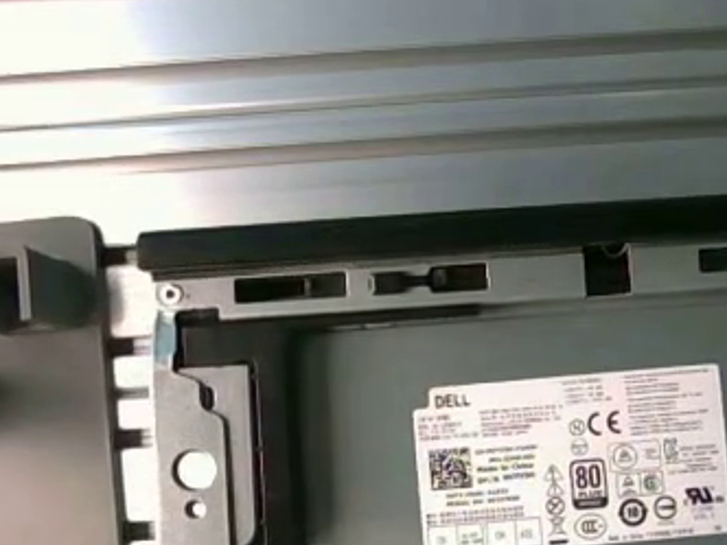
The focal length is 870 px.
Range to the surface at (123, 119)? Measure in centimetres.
about 40.6 centimetres
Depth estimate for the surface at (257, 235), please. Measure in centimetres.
about 21.4 centimetres
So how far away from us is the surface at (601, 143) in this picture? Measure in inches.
about 14.9 inches
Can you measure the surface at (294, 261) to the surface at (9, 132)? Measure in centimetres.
about 24.9 centimetres
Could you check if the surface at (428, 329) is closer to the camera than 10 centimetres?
no
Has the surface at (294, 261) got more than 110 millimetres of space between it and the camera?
yes
